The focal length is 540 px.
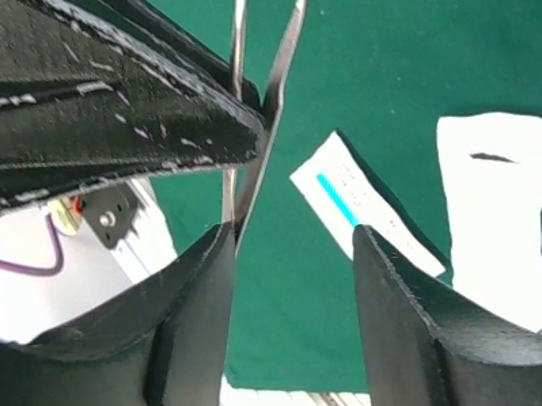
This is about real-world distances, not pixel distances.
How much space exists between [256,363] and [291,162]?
0.544 ft

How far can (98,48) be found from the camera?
3.93 inches

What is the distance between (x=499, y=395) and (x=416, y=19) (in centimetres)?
22.9

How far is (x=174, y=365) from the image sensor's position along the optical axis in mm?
83

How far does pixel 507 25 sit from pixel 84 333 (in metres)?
0.213

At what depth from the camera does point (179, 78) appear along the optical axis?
0.106 meters

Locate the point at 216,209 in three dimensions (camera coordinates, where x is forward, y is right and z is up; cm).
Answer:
(38.3, -3.8, -0.4)

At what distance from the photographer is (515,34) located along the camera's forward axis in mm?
218

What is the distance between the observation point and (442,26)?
0.238 m

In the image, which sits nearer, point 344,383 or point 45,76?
point 45,76

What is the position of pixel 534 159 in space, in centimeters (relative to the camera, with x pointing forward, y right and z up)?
(21.8, 11.1, 1.8)

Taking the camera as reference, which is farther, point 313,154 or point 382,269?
point 313,154

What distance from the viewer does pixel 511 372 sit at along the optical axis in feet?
0.140

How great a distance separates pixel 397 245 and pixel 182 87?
20.2 centimetres

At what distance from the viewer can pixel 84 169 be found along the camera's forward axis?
0.117m

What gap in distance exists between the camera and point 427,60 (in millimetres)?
248

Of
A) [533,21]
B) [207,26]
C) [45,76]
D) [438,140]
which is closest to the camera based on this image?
[45,76]

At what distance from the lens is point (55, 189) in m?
0.114

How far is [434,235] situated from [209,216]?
0.173 meters

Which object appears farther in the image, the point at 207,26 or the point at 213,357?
the point at 207,26

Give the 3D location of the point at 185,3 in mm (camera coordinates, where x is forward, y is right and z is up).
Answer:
(340, -55, 129)

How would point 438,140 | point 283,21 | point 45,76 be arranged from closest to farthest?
1. point 45,76
2. point 438,140
3. point 283,21
